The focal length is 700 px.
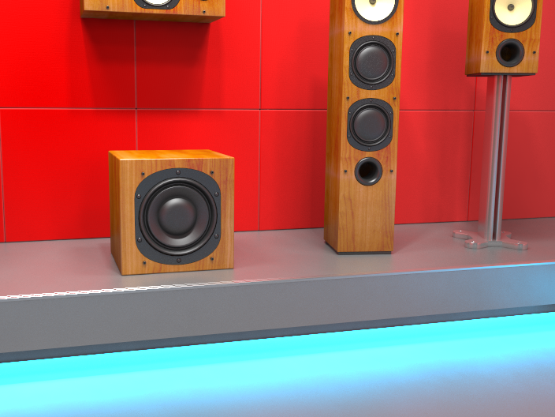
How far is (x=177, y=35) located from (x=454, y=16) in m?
1.22

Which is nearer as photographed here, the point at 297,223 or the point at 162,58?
the point at 162,58

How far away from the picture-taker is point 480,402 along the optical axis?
1.88 m

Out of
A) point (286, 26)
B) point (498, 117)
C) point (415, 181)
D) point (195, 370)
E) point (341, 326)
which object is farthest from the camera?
point (415, 181)

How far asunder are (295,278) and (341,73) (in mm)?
739

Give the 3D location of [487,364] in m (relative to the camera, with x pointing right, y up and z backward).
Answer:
(0.64, -0.48, -2.16)

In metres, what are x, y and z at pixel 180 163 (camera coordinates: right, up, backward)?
(-0.30, 0.14, -2.14)

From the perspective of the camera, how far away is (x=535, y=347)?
2.31m

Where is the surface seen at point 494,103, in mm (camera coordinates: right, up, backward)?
(802, 389, -2621)

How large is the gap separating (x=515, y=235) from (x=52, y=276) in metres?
1.85

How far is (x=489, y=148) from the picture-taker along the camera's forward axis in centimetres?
267

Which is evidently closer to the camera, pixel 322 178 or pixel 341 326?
pixel 341 326

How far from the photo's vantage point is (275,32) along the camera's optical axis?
9.22 feet

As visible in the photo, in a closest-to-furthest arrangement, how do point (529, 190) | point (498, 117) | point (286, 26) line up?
point (498, 117) < point (286, 26) < point (529, 190)

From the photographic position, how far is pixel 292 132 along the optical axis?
290 centimetres

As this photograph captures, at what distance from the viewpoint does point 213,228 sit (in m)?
2.20

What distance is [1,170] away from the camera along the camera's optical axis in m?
2.55

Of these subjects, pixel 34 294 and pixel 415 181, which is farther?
pixel 415 181

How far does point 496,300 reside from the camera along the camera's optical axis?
2.38 meters

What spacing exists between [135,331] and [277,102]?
124 cm

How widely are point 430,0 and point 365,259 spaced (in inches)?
49.5

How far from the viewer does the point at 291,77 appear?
2.86m

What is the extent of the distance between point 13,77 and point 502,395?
1953 millimetres
